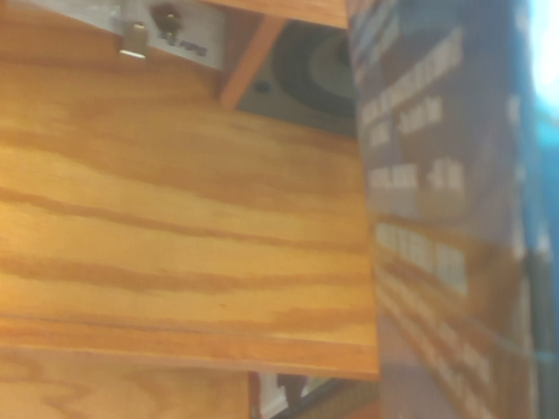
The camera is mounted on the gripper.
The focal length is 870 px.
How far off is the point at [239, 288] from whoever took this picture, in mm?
about 520 mm
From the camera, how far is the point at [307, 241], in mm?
about 550 mm
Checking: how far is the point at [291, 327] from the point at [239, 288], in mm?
about 38 mm
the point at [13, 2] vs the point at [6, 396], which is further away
the point at [6, 396]
